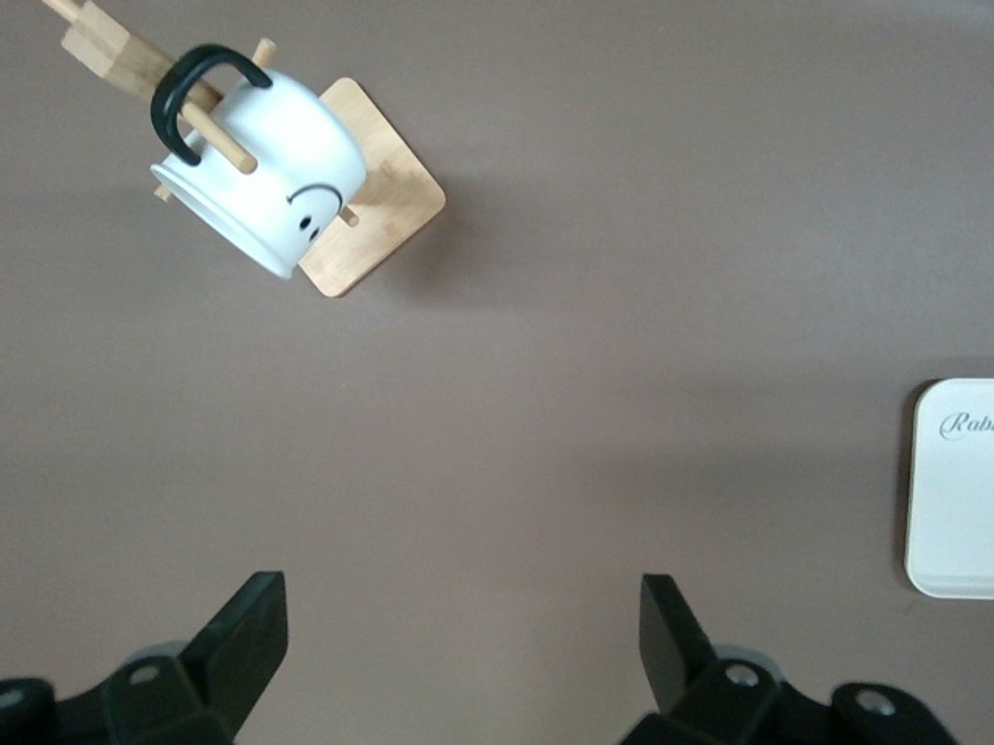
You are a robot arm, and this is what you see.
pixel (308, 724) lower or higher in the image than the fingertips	Lower
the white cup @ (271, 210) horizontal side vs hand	Left
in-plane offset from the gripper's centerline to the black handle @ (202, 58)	Left by 14 cm; up by 21 cm
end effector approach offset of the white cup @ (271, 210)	18 cm
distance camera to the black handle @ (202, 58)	29 cm
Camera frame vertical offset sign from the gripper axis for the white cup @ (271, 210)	Up
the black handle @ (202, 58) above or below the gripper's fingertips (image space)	Above
